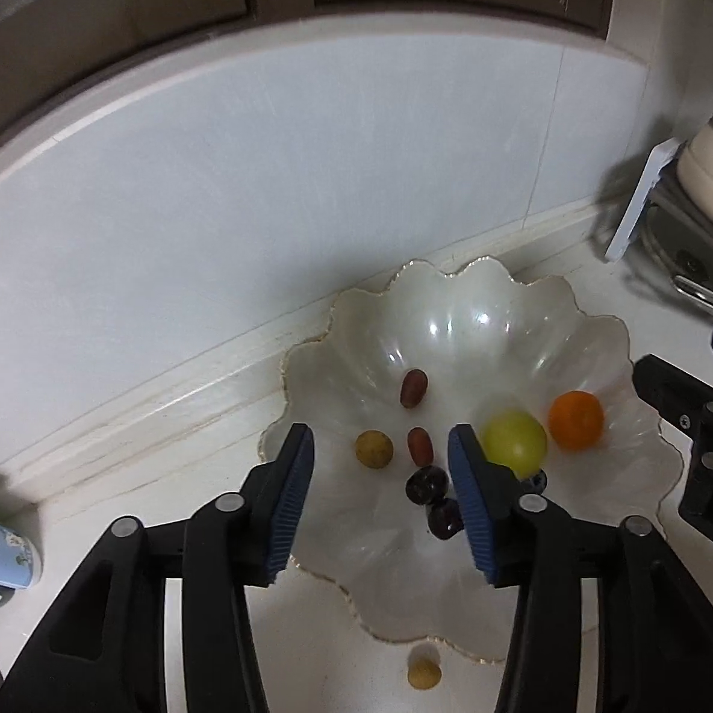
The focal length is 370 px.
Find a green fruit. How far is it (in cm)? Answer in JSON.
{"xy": [513, 439], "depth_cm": 21.7}
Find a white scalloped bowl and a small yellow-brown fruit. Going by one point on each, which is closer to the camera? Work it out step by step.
White scalloped bowl: pixel (490, 339), depth: about 29.8 cm
Small yellow-brown fruit: pixel (373, 447), depth: about 24.2 cm
Depths: 24.2 < 29.8
Answer: small yellow-brown fruit
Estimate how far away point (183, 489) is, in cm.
24.6
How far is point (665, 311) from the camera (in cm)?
34.9
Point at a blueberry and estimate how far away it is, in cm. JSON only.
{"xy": [446, 524], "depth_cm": 21.1}
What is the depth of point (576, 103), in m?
0.247
